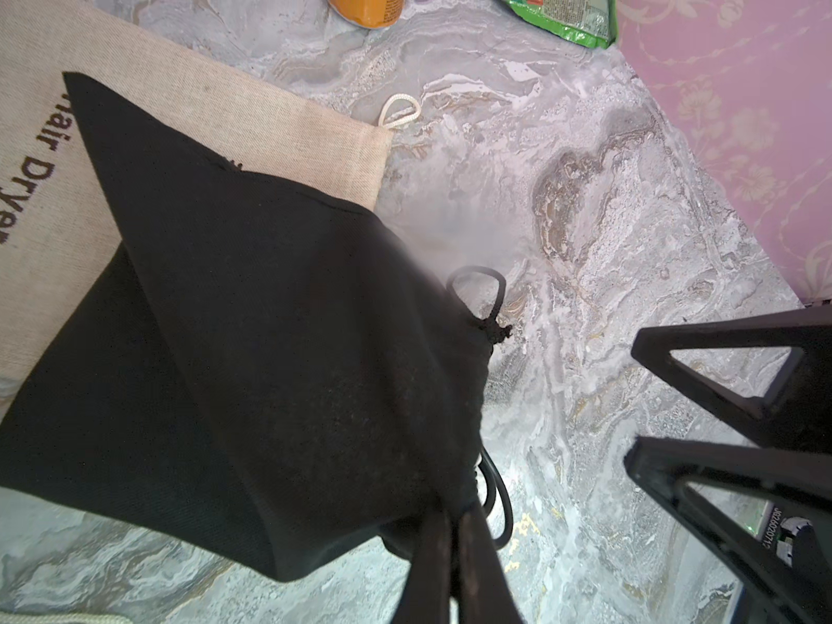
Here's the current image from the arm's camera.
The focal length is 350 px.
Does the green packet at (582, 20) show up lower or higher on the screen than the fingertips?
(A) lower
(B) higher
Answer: B
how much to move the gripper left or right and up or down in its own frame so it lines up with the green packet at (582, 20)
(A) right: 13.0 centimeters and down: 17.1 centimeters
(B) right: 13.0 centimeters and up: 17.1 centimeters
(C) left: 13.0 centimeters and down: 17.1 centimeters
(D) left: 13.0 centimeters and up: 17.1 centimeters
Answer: B
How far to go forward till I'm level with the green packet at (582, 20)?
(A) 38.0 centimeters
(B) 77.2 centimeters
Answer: A
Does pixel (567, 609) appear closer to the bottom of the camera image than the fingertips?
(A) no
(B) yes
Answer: B
